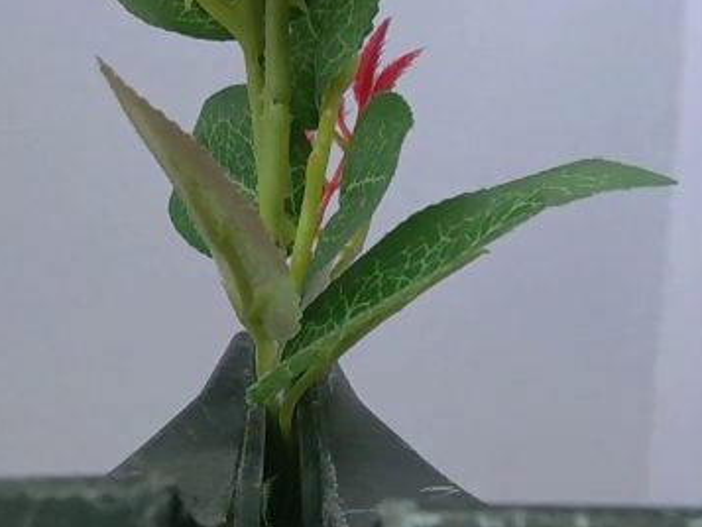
How far from the camera would you say the rose stem near [272, 150] is? -> approximately 12.1 cm
Estimate the camera's range to the spot at pixel [20, 317]. -> approximately 44.0 cm
Which of the spot at pixel [193, 162] and the spot at pixel [563, 323] is at the front, depth-wise? -> the spot at pixel [193, 162]
Compute the depth of the spot at pixel [54, 445] in camera coordinates. -> approximately 45.5 cm
From this vantage point, how far off is the spot at pixel [695, 290]? -> approximately 57.9 cm
